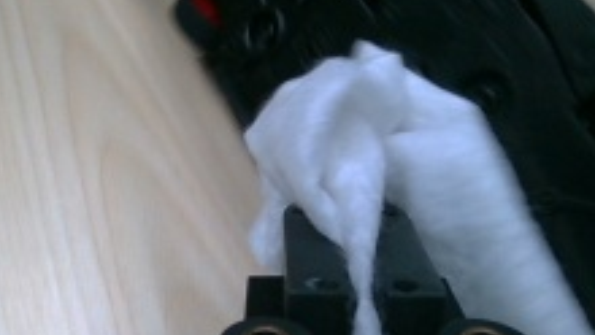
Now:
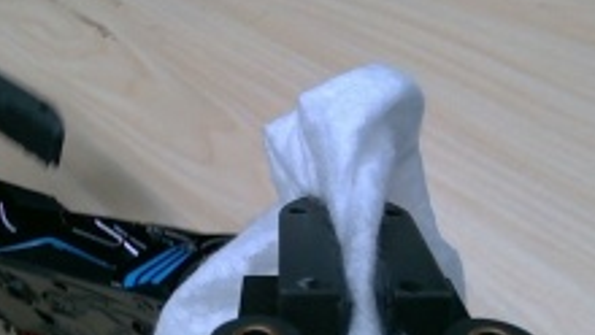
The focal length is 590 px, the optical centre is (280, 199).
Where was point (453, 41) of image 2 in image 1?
out of view
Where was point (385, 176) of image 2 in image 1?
moved
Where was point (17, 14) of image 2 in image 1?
out of view
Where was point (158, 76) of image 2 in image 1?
out of view
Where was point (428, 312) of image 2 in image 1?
on the gripper
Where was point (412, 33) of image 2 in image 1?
out of view
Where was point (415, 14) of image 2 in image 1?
out of view
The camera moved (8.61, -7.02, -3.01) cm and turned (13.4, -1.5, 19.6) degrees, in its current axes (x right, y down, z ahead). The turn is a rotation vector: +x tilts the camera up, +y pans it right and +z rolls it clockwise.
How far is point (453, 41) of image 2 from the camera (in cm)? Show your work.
Match in image 1: out of view, so can't triangulate
Estimated depth: about 29.2 cm
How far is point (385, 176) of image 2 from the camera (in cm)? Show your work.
Match in image 1: it moved, so can't triangulate
Estimated depth: about 10.4 cm
